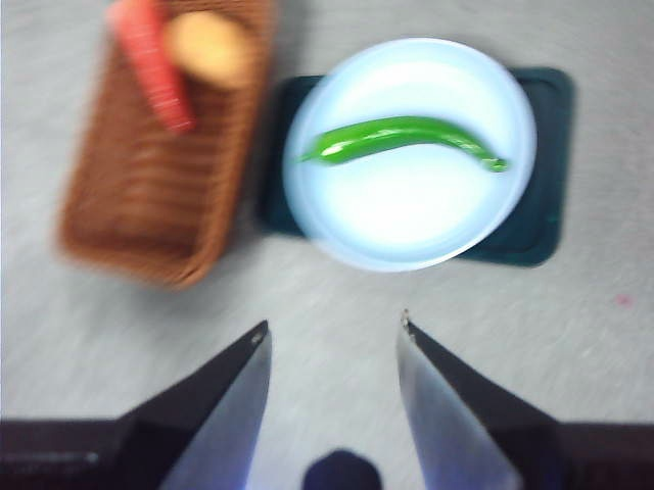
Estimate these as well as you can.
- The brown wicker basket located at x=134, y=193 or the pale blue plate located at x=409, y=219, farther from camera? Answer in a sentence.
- It's the brown wicker basket.
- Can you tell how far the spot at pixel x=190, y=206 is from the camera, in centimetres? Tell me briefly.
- Roughly 46.3cm from the viewpoint.
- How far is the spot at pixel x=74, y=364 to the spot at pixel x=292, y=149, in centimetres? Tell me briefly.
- About 33.3cm apart.
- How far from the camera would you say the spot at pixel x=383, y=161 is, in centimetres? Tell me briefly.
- Roughly 40.4cm from the viewpoint.
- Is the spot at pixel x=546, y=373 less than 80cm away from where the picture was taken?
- Yes
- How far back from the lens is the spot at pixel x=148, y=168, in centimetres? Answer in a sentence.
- It's 49.3cm away.
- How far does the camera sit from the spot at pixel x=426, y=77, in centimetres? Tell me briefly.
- 39.5cm from the camera.
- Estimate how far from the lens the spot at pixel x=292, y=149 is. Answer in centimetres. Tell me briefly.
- About 41.2cm.
